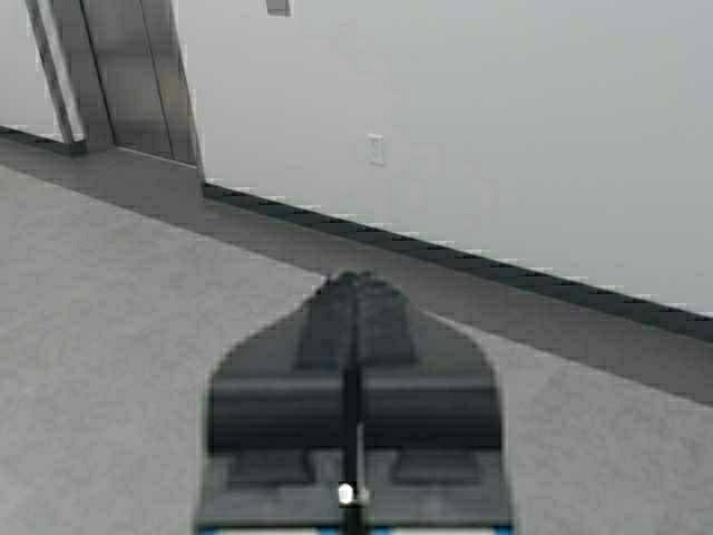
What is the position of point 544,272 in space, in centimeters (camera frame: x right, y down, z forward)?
(51.2, 7.3, 235.2)

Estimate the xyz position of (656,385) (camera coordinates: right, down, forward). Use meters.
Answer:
(0.731, 0.367, 1.951)

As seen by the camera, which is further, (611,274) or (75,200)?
(75,200)

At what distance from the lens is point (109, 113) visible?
4014 millimetres

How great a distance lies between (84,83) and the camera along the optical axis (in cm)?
389.0

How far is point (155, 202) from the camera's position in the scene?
330.6 centimetres

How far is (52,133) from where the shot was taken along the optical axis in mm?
3999

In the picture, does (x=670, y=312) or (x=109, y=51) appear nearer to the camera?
(x=670, y=312)

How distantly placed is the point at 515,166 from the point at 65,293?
1.628 m

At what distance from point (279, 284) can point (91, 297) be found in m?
0.659

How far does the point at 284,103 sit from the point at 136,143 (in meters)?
1.546

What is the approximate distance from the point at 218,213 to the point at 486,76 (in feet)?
4.744

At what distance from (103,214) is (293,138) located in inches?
39.70

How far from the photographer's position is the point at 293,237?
2.868m

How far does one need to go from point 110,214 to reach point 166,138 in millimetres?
733

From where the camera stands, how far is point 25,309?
2.475 metres

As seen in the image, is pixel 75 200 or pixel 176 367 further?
pixel 75 200

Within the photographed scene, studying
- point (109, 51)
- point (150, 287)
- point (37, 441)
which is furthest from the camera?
point (109, 51)

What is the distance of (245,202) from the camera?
314.9cm

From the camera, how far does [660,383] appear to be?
6.400ft

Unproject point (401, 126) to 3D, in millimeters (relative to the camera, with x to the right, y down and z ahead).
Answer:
(49, -424, 2474)

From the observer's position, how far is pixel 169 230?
3.002m

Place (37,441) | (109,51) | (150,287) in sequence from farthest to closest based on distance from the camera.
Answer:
1. (109,51)
2. (150,287)
3. (37,441)
